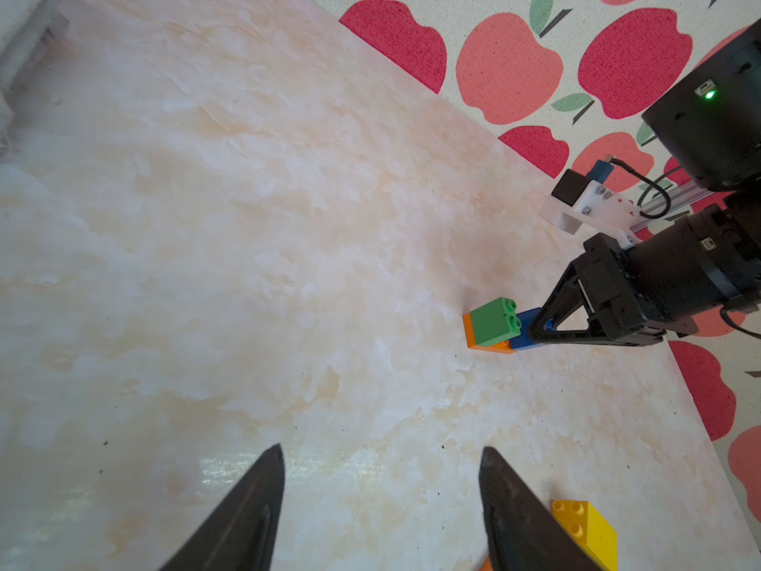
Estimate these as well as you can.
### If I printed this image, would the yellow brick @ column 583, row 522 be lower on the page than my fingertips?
Yes.

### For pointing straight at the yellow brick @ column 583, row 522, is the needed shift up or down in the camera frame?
Down.

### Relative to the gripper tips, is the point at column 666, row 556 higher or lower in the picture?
Lower.

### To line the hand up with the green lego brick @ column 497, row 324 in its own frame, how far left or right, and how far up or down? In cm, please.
Right 10.3 cm, down 7.4 cm.

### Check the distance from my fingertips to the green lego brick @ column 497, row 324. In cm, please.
21.6 cm.

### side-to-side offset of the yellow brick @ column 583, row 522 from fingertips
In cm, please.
Right 16.3 cm.

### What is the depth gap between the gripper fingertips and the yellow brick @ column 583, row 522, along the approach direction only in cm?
8.4 cm.

